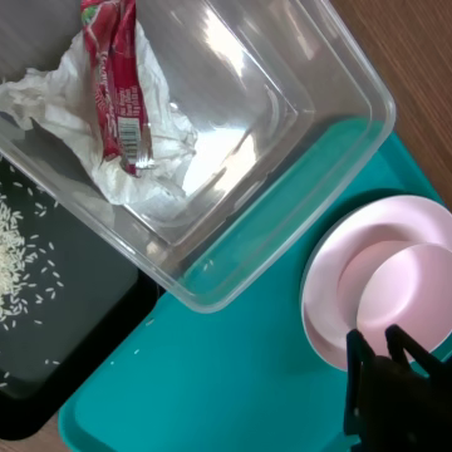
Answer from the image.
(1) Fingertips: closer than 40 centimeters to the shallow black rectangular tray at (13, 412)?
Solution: yes
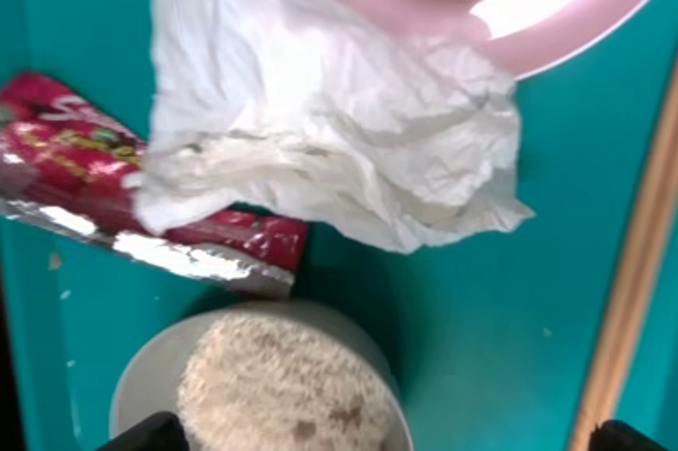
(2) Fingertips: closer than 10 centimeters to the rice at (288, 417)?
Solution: no
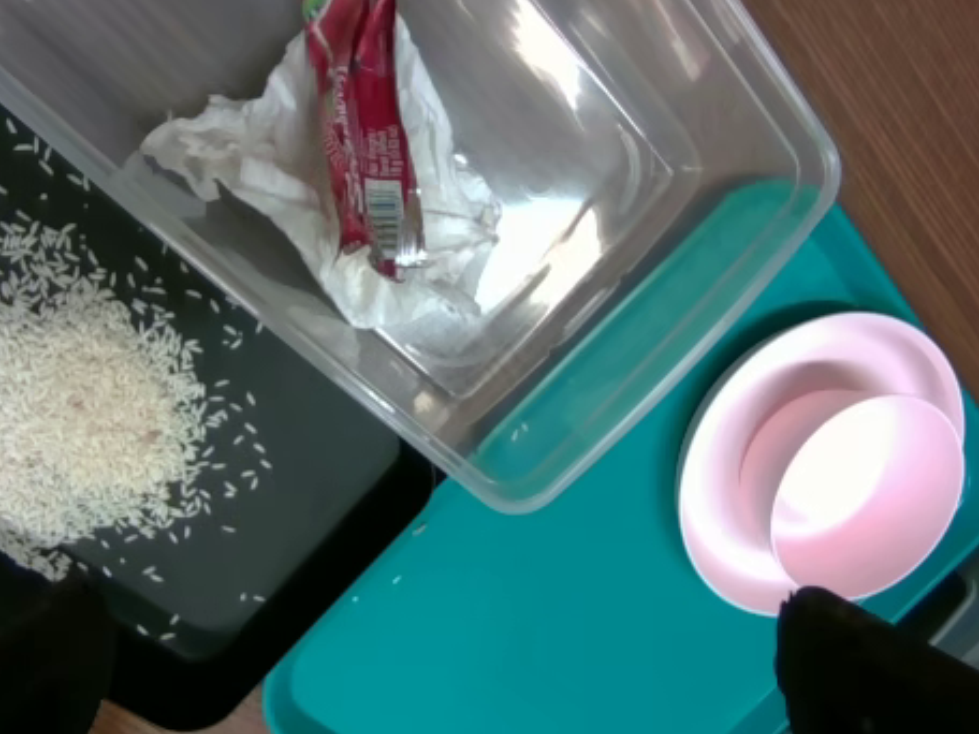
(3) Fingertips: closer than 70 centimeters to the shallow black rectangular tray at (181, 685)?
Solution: yes
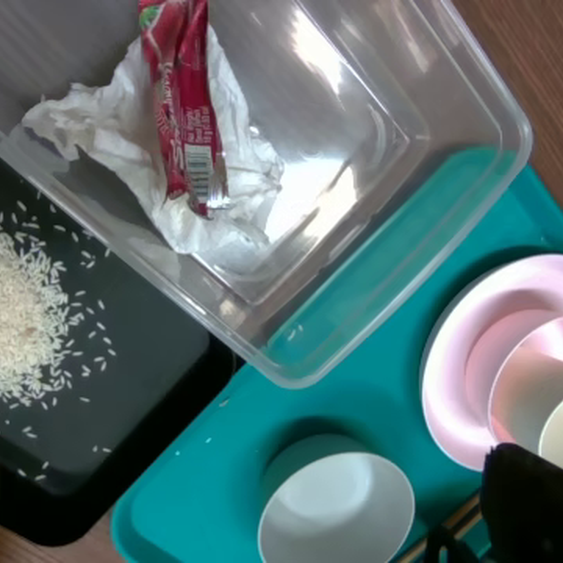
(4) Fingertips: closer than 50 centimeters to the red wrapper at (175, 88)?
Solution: yes
